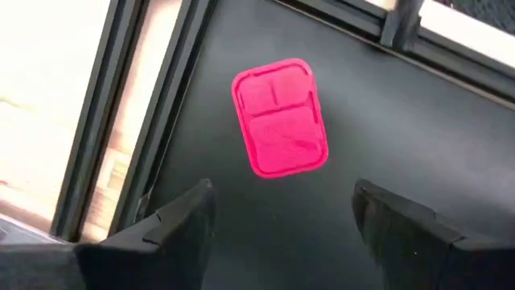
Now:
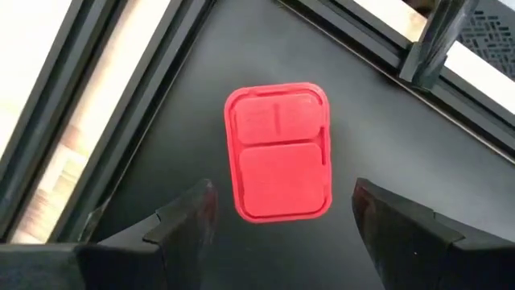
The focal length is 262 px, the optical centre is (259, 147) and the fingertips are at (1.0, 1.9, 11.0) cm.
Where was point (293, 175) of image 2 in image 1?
[293, 135]
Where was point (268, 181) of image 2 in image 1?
[274, 142]
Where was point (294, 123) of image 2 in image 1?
[286, 93]
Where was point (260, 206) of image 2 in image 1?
[270, 164]
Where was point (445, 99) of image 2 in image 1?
[428, 56]
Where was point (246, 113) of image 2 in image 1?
[248, 91]
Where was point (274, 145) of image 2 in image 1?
[274, 113]
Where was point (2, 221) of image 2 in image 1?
[74, 214]
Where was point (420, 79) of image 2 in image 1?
[400, 41]
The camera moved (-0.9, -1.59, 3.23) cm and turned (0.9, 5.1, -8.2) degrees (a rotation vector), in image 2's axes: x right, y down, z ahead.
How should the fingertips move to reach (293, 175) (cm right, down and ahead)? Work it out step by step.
Match in image 1: (293, 135)
Lens distortion: small
Without the rotation = (293, 135) rotated by (-0.9, -5.1, 8.2) degrees = (271, 142)
Disparity in y = 142 - 175 = -33 px
Pixels from centre = 142 - 147 = -5 px
Depth = (focal length × move down - pixels from centre × move ahead) / disparity = (262 × (-1.59) - (-5) × 3.23) / (-33) = (-416.58 - (-16.15)) / (-33) = -400.43 / (-33) = 12.1 cm
Right of the camera = (x - centre x) × depth / focal length = (293 - 259) × 12.1 / 262 = 1.6 cm
Down from the camera = (y - centre y) × depth / focal length = (175 - 147) × 12.1 / 262 = 1.3 cm
Offset = (right, down, depth) - fingertips = (1.6, 1.3, 12.1) - (1.0, 1.9, 11.0) = (0.6, -0.6, 1.1) cm
Between the fingers? maybe
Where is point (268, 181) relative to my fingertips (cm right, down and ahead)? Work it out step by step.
Match in image 1: (274, 142)
Lens distortion: small
Without the rotation = (274, 142) rotated by (-0.9, -5.1, 8.2) degrees = (251, 147)
Disparity in y = 147 - 181 = -34 px
Pixels from centre = 147 - 147 = 0 px
Depth = (focal length × move down - pixels from centre × move ahead) / disparity = (262 × (-1.59) - 0 × 3.23) / (-34) = (-416.58 - 0) / (-34) = -416.58 / (-34) = 12.3 cm
Right of the camera = (x - centre x) × depth / focal length = (268 - 259) × 12.3 / 262 = 0.4 cm
Down from the camera = (y - centre y) × depth / focal length = (181 - 147) × 12.3 / 262 = 1.6 cm
Offset = (right, down, depth) - fingertips = (0.4, 1.6, 12.3) - (1.0, 1.9, 11.0) = (-0.6, -0.3, 1.3) cm
Between the fingers? maybe
